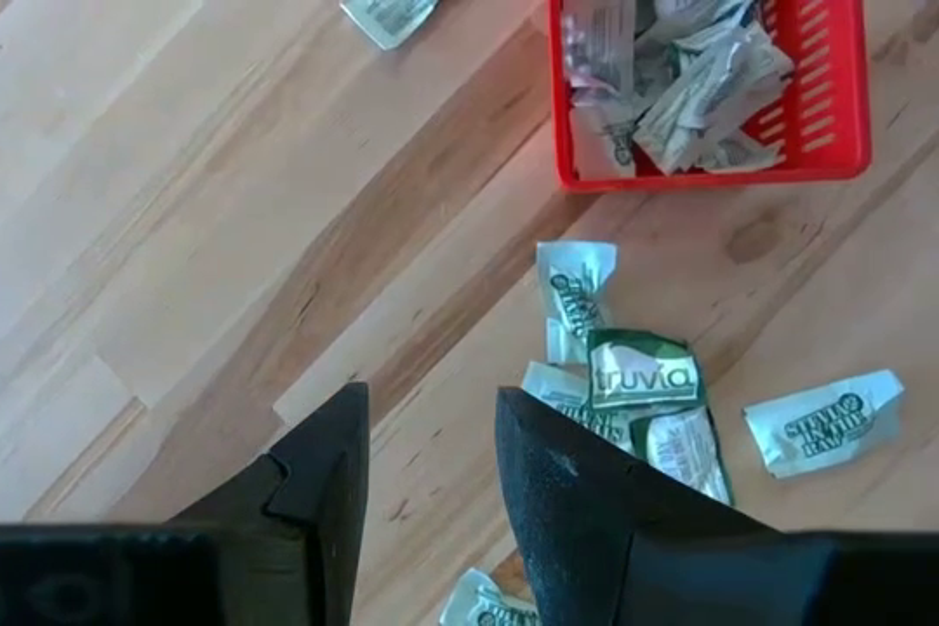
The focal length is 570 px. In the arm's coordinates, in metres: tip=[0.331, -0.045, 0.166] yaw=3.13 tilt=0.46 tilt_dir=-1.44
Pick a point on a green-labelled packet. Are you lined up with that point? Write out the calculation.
Green-labelled packet: pixel (645, 372)
Going straight down, the gripper lands at: (435, 394)
Error right in the image ~ 0.097 m
Error up in the image ~ 0.010 m
Image right, in the arm's axes = (cos(yaw), sin(yaw)) = (cos(3.13), sin(3.13)) = (-1.000, 0.012)
Image up, in the arm's axes = (-sin(yaw), cos(yaw)) = (-0.012, -1.000)
Move = error right * image right + error up * image up = 0.097 * (-1.000, 0.012) + 0.010 * (-0.012, -1.000) = (-0.097, -0.009) m
Target = tip + move = (0.331, -0.045) + (-0.097, -0.009) = (0.234, -0.054) m
Distance to move = sqrt((-0.097)**2 + (-0.009)**2) = 0.097 m
Lined up (within 0.02 m)? 0.097 >= 0.02, so no
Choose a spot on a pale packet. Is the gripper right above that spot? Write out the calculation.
Pale packet: pixel (560, 388)
Going straight down, the gripper lands at: (435, 394)
Error right in the image ~ 0.059 m
Error up in the image ~ 0.003 m
Image right, in the arm's axes = (cos(yaw), sin(yaw)) = (cos(3.13), sin(3.13)) = (-1.000, 0.012)
Image up, in the arm's axes = (-sin(yaw), cos(yaw)) = (-0.012, -1.000)
Move = error right * image right + error up * image up = 0.059 * (-1.000, 0.012) + 0.003 * (-0.012, -1.000) = (-0.059, -0.002) m
Target = tip + move = (0.331, -0.045) + (-0.059, -0.002) = (0.272, -0.047) m
Distance to move = sqrt((-0.059)**2 + (-0.002)**2) = 0.059 m
Lined up (within 0.02 m)? 0.059 >= 0.02, so no
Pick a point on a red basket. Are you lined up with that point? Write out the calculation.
Red basket: pixel (814, 122)
Going straight down, the gripper lands at: (435, 394)
Error right in the image ~ 0.156 m
Error up in the image ~ 0.111 m
Image right, in the arm's axes = (cos(yaw), sin(yaw)) = (cos(3.13), sin(3.13)) = (-1.000, 0.012)
Image up, in the arm's axes = (-sin(yaw), cos(yaw)) = (-0.012, -1.000)
Move = error right * image right + error up * image up = 0.156 * (-1.000, 0.012) + 0.111 * (-0.012, -1.000) = (-0.157, -0.109) m
Target = tip + move = (0.331, -0.045) + (-0.157, -0.109) = (0.174, -0.154) m
Distance to move = sqrt((-0.157)**2 + (-0.109)**2) = 0.191 m
Lined up (within 0.02 m)? 0.191 >= 0.02, so no
